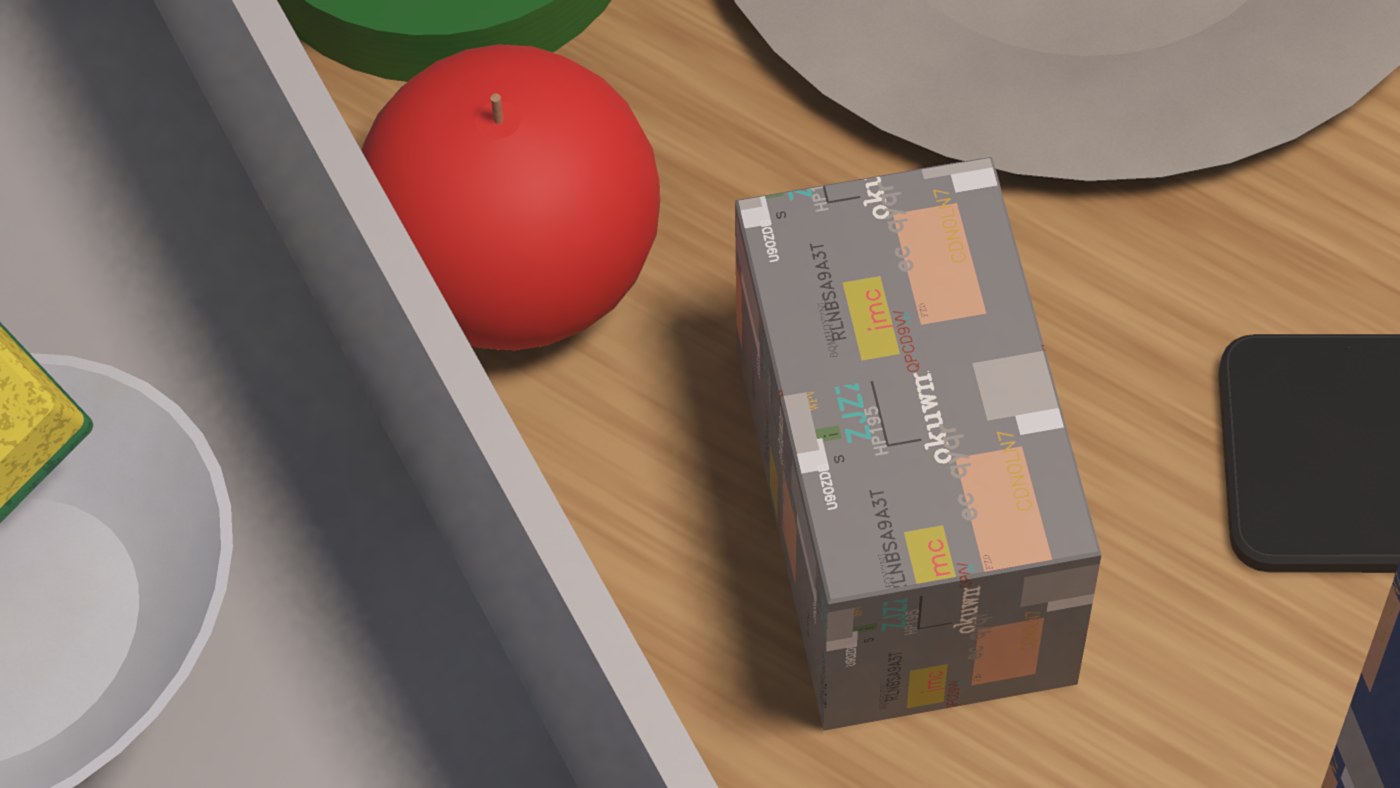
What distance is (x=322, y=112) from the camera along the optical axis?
0.860 metres

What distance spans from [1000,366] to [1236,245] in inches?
5.20

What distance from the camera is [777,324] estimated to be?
2.890ft

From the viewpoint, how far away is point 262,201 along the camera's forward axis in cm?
98.6

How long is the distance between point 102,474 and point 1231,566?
293 millimetres

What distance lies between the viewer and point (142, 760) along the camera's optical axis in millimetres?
905

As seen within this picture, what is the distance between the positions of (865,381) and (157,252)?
22.0cm

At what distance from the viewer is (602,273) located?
92.3cm

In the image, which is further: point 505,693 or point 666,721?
point 505,693

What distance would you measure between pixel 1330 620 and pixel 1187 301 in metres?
0.101

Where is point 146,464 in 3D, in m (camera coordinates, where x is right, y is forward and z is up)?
(-0.141, 0.908, -0.018)

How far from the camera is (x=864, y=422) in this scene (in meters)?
0.867

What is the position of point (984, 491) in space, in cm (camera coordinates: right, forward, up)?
(6.8, 85.7, -2.3)

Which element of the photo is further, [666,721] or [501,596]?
[501,596]

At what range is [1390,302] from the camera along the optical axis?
3.179ft

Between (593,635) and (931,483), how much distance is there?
10.9 centimetres

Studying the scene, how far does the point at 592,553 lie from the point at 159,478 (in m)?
0.115

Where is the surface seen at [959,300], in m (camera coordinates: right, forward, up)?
(0.064, 0.884, 0.023)

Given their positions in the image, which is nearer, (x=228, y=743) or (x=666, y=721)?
(x=666, y=721)

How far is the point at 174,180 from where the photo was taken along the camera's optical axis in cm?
99.1

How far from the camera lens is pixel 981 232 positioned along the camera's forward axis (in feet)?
2.930
